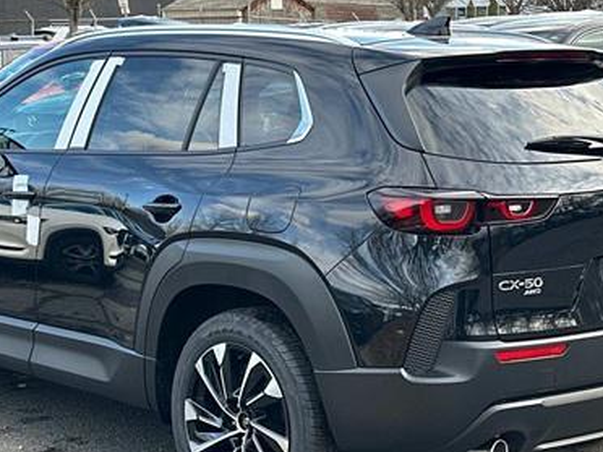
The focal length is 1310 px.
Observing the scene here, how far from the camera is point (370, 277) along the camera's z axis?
411 centimetres

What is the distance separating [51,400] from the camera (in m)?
6.25

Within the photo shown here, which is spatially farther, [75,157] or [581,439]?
[75,157]

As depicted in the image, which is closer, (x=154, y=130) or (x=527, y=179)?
(x=527, y=179)

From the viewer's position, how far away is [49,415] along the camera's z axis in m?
6.01

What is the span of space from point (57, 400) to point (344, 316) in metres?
2.52

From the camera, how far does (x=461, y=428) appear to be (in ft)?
13.4

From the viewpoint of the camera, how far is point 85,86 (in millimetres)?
5404

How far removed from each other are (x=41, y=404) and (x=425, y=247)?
9.16 ft

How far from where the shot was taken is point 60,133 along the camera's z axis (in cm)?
539

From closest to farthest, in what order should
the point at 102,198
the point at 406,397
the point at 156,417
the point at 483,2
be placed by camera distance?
the point at 406,397 < the point at 102,198 < the point at 156,417 < the point at 483,2

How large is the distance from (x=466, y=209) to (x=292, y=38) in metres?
1.06

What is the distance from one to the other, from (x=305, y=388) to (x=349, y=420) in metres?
0.20

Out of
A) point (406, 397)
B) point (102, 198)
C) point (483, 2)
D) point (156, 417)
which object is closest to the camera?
point (406, 397)

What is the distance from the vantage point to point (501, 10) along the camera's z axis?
40.9 meters

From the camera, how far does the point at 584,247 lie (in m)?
4.24

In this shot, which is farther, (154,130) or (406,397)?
(154,130)

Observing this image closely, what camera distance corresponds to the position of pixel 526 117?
445cm

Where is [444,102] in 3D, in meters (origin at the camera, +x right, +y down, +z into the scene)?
(0.48, -0.41, 4.37)

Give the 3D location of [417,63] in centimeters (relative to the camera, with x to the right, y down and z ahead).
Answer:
(39, -54, 439)

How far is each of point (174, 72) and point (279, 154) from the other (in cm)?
80

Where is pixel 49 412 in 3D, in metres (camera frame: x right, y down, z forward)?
(-1.17, 0.86, 6.06)

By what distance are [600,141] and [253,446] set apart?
5.17ft
